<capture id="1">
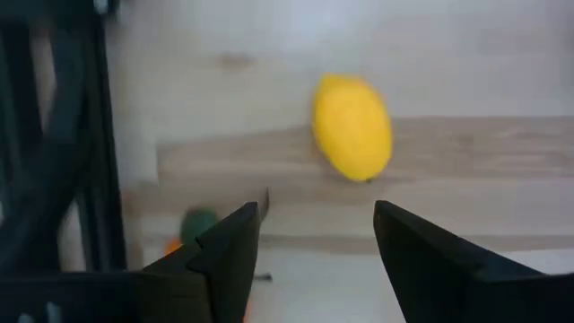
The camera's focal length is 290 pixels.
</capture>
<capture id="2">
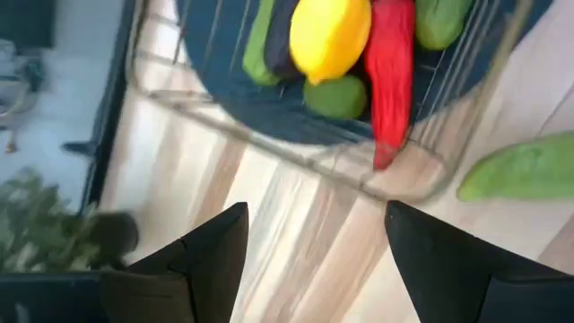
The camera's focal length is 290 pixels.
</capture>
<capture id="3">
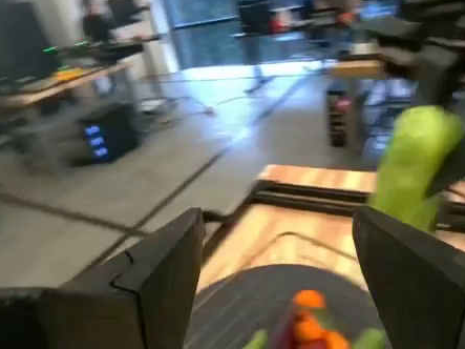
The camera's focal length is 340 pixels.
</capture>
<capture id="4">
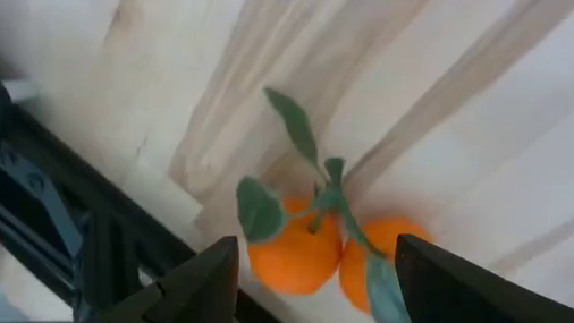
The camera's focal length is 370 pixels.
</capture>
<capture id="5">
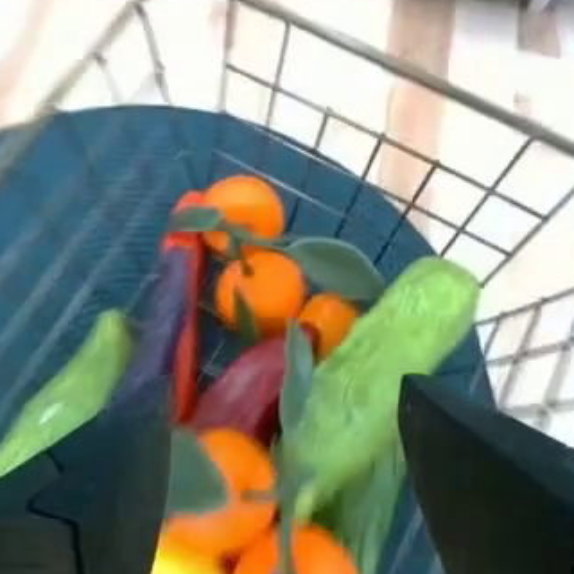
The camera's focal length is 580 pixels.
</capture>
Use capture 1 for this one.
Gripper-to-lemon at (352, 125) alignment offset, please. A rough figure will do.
3 cm right and 2 cm up, roughly.

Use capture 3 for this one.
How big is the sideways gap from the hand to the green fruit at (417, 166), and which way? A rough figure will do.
About 9 cm right.

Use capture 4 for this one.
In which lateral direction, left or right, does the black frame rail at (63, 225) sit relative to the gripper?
For the black frame rail at (63, 225), it's left.

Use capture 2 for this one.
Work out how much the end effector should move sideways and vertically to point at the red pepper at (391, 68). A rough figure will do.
Correction is 6 cm right and 5 cm up.

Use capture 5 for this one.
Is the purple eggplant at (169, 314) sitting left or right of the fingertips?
The purple eggplant at (169, 314)? left.

